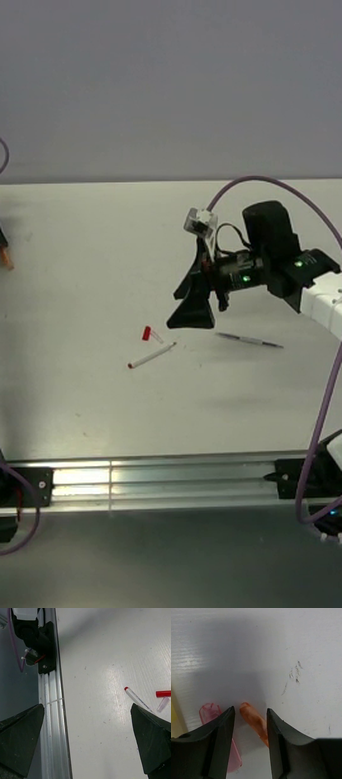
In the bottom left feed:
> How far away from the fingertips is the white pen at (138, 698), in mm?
227 millimetres
